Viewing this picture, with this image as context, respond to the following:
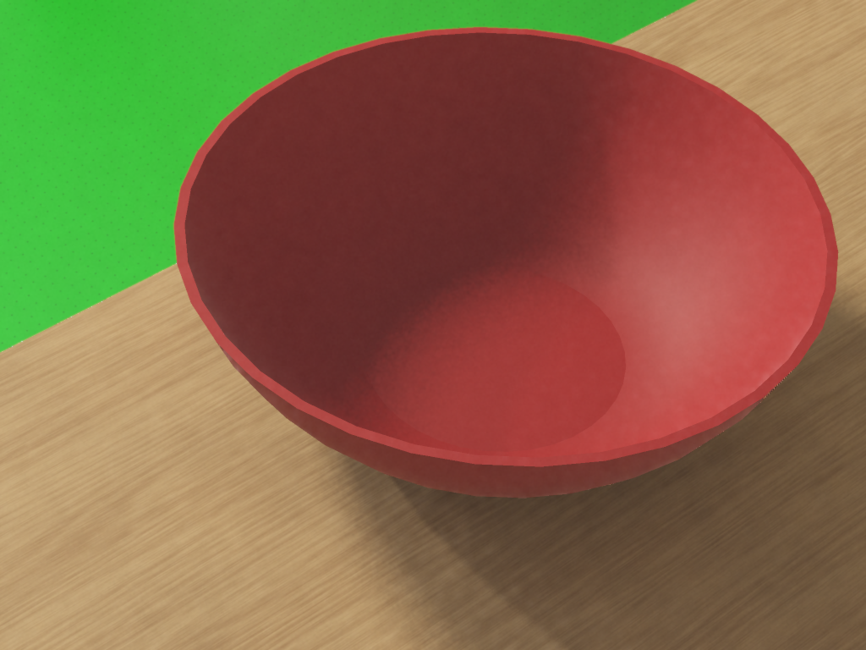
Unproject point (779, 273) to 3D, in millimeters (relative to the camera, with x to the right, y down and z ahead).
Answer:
(100, -15, 546)

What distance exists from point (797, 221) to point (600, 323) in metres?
0.07

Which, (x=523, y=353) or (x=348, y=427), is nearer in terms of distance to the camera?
(x=348, y=427)

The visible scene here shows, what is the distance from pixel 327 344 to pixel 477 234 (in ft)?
0.22

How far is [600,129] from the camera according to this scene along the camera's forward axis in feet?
1.96

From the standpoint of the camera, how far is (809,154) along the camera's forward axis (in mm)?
646

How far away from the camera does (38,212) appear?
1746mm

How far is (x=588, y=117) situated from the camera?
0.60 m

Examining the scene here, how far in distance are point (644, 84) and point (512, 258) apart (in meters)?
0.07

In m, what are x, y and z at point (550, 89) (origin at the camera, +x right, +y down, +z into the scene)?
(0.037, -0.074, 0.598)

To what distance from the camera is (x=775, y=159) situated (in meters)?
0.56

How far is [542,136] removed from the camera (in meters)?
0.60

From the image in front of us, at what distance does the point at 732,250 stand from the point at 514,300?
0.07m

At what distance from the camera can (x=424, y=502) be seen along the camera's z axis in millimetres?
529

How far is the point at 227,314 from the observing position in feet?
1.73

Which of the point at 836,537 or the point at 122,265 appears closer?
the point at 836,537

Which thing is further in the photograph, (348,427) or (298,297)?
(298,297)
